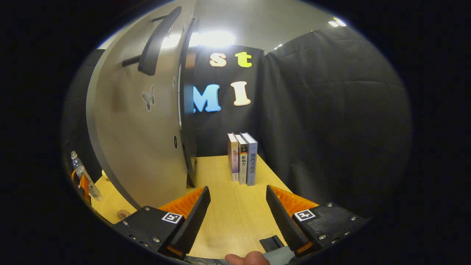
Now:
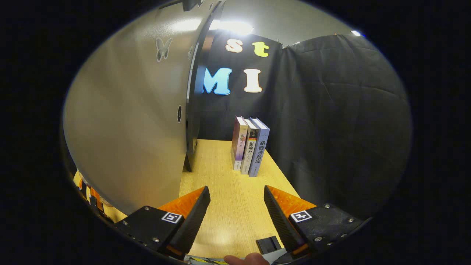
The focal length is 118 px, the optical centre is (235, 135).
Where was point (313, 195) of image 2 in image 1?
[314, 196]
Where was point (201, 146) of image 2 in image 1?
[200, 163]
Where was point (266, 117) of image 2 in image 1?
[258, 127]
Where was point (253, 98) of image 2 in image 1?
[243, 110]
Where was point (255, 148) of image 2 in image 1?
[247, 161]
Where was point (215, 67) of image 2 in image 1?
[203, 85]
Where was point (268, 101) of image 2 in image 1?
[258, 111]
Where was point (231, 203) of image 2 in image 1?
[233, 211]
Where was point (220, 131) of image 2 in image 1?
[216, 147]
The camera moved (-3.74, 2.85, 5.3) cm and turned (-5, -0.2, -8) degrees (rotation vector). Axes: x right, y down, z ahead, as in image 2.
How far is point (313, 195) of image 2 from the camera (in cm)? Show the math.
Match in image 1: (314, 196)
Lens distortion: too large to triangulate
Depth ≈ 65.7 cm
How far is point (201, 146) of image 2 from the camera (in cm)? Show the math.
Match in image 1: (200, 163)
Lens distortion: too large to triangulate
Depth ≈ 68.7 cm
